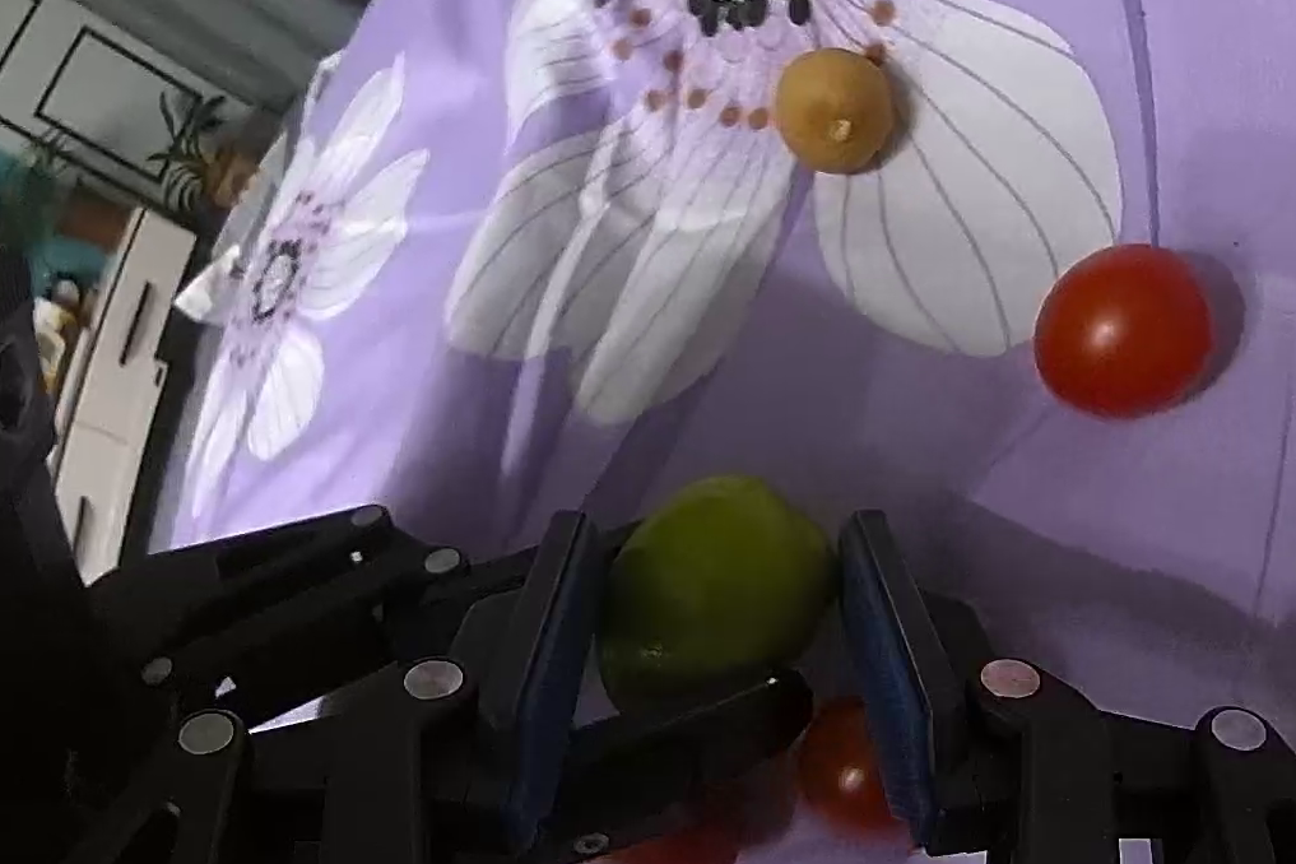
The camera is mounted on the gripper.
If each object's y is its pixel distance from the top edge of the image, which is nearer zero, the green fruit at [727, 580] or the small yellow-brown oval fruit at [834, 102]? Answer: The small yellow-brown oval fruit.
Would a depth camera at this viewpoint give the green fruit at [727, 580] a lesser depth reading than the small yellow-brown oval fruit at [834, 102]? Answer: Yes.
